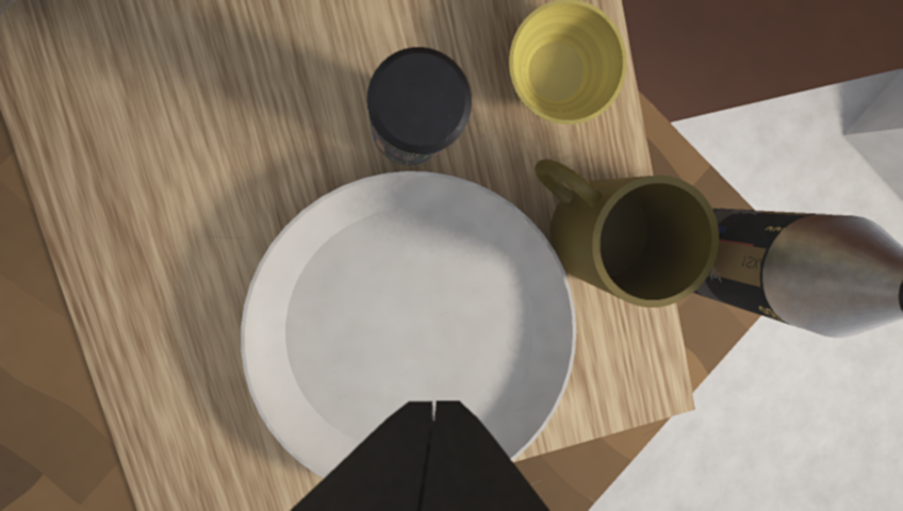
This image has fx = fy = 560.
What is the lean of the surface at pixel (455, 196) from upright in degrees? 52
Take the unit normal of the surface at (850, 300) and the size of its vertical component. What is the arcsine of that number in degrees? 28
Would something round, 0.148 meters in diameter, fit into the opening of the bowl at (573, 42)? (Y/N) N
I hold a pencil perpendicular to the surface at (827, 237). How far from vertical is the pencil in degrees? 62
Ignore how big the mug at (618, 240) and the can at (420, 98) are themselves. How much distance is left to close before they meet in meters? 0.061
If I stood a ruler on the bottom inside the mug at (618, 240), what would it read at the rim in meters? 0.085
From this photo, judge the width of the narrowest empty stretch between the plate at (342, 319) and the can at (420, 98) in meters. 0.005
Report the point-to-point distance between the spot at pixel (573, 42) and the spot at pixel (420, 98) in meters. 0.184
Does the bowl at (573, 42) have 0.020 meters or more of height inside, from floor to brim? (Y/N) Y
